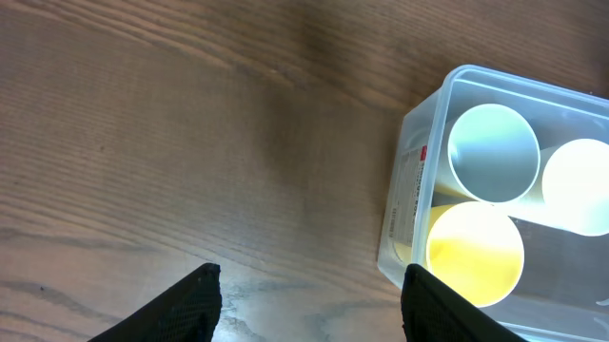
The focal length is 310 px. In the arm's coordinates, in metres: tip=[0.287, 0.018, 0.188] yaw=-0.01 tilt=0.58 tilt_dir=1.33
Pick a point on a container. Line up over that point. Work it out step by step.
Container: pixel (555, 308)
Going straight down, the gripper lands at: (272, 229)
Offset right in the image ≈ 0.298 m
Offset up in the image ≈ -0.083 m
Image right, in the arm's axes = (cos(yaw), sin(yaw)) = (cos(-0.01), sin(-0.01)) = (1.000, -0.010)
Image up, in the arm's axes = (-sin(yaw), cos(yaw)) = (0.010, 1.000)
Move = offset right * image right + offset up * image up = 0.298 * (1.000, -0.010) + (-0.083) * (0.010, 1.000) = (0.297, -0.086) m
New position = tip + move = (0.287, 0.018) + (0.297, -0.086) = (0.584, -0.068) m
Length of the move = sqrt(0.297^2 + (-0.086)^2) = 0.309 m
Already lined up (within 0.02 m)? 0.309 >= 0.02, so no
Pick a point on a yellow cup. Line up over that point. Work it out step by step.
Yellow cup: pixel (474, 251)
Going straight down, the gripper lands at: (272, 229)
Offset right in the image ≈ 0.159 m
Offset up in the image ≈ -0.012 m
Image right, in the arm's axes = (cos(yaw), sin(yaw)) = (cos(-0.01), sin(-0.01)) = (1.000, -0.010)
Image up, in the arm's axes = (-sin(yaw), cos(yaw)) = (0.010, 1.000)
Move = offset right * image right + offset up * image up = 0.159 * (1.000, -0.010) + (-0.012) * (0.010, 1.000) = (0.159, -0.014) m
New position = tip + move = (0.287, 0.018) + (0.159, -0.014) = (0.446, 0.004) m
Length of the move = sqrt(0.159^2 + (-0.014)^2) = 0.160 m
Already lined up (within 0.02 m)? 0.160 >= 0.02, so no
